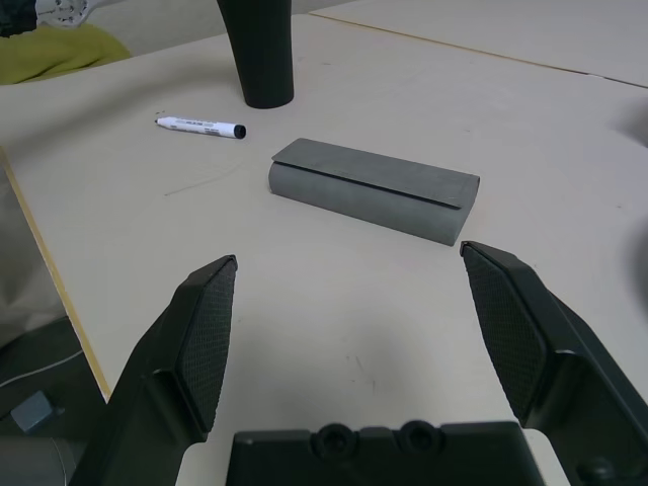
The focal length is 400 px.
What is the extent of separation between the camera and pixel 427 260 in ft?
0.866

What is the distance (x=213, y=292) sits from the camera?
107 millimetres

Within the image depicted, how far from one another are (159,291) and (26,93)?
461 millimetres

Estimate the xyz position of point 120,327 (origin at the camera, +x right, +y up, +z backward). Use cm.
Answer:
(-11.6, -5.0, -23.0)

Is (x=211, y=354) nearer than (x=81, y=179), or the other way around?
(x=211, y=354)

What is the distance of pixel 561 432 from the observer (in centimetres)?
8.3

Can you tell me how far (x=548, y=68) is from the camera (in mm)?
531

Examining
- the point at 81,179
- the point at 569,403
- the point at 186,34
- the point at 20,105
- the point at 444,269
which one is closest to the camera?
the point at 569,403

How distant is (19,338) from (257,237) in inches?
48.82

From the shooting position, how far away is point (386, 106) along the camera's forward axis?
1.499 feet

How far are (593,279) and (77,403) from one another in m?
1.162

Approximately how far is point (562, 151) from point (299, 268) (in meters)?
0.286

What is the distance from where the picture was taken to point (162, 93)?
1.644ft

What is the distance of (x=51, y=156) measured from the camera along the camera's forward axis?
389mm

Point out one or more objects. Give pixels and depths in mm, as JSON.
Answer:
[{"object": "case", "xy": [375, 189], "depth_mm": 271}]

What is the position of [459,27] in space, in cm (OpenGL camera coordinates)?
(23.4, 36.4, -67.4)

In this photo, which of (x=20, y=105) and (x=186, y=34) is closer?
(x=20, y=105)

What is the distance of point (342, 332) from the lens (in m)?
0.224
